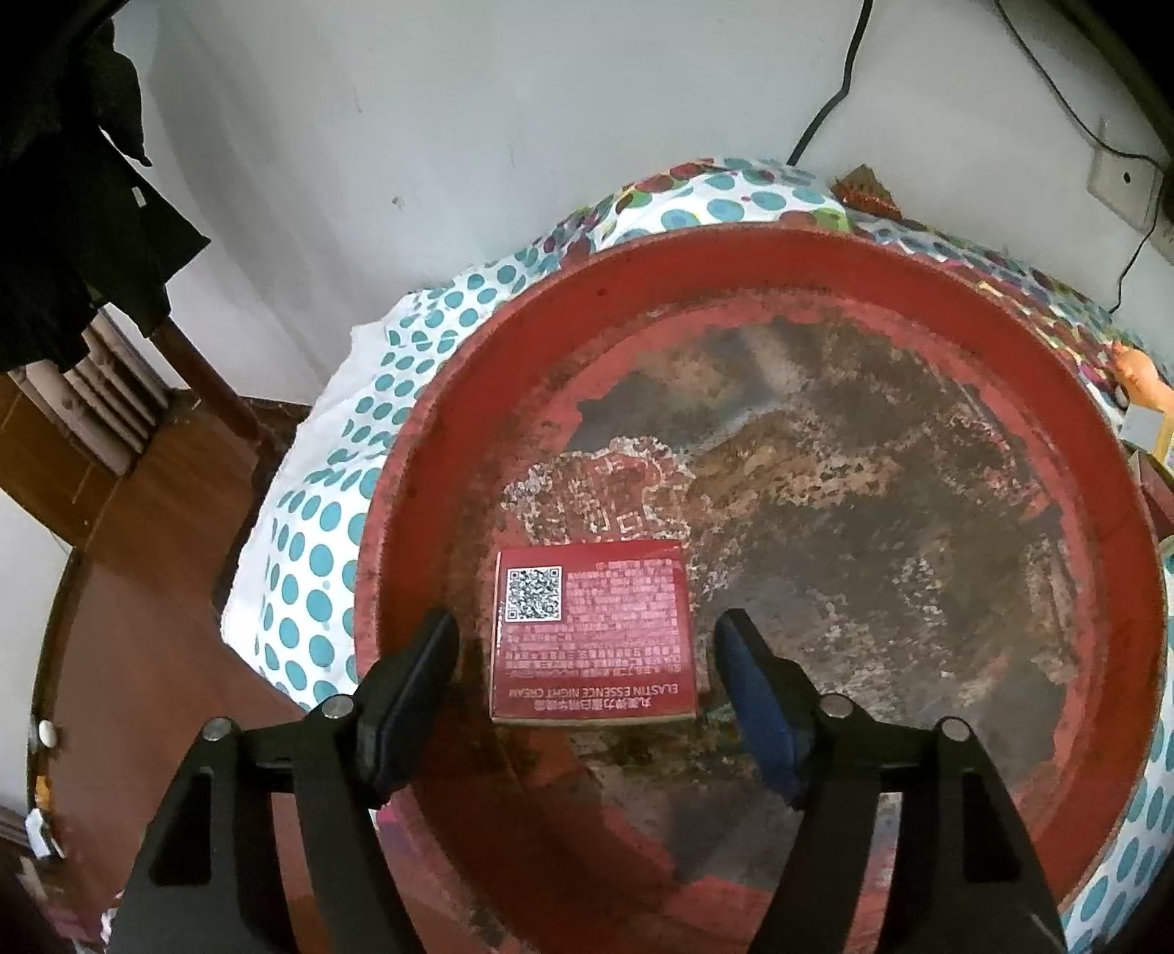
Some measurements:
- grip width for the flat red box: 4.4 cm.
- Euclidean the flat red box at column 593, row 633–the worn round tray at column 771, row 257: 21.2 cm.
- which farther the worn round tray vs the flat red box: The worn round tray.
